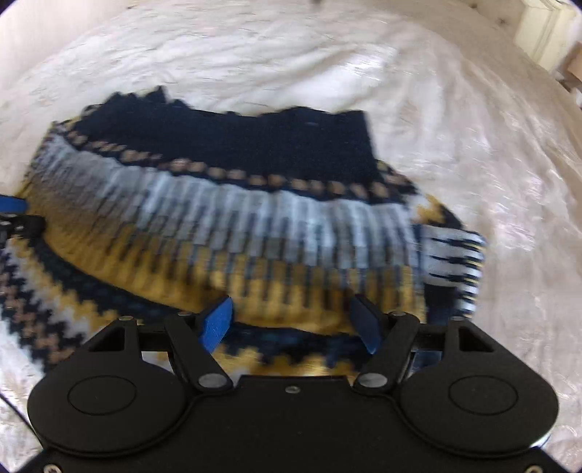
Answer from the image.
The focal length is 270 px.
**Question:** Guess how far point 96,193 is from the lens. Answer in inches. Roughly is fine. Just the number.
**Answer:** 7

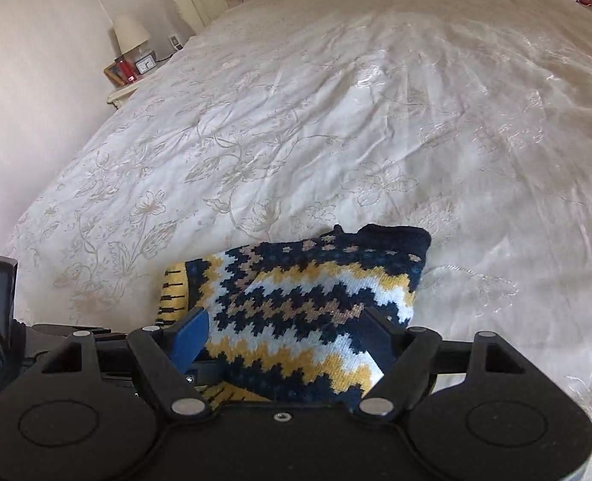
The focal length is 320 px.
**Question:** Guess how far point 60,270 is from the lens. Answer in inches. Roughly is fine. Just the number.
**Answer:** 16

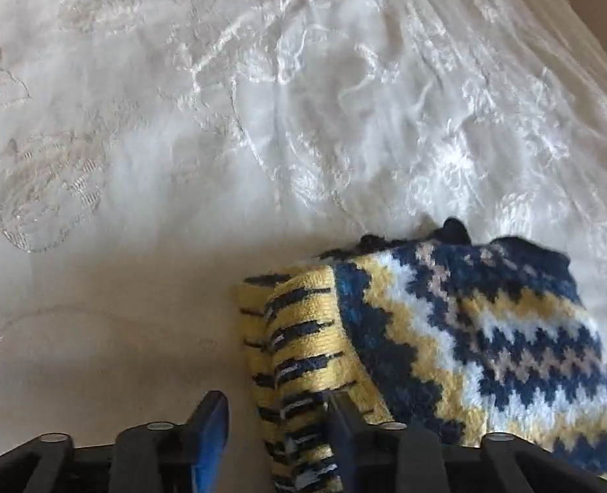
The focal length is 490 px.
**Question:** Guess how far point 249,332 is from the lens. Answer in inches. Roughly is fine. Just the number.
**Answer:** 7

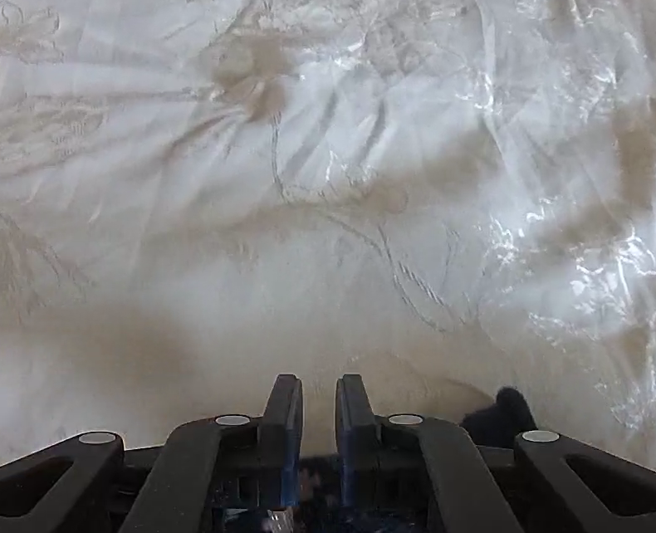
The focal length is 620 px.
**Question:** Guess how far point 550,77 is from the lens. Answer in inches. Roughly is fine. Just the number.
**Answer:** 16

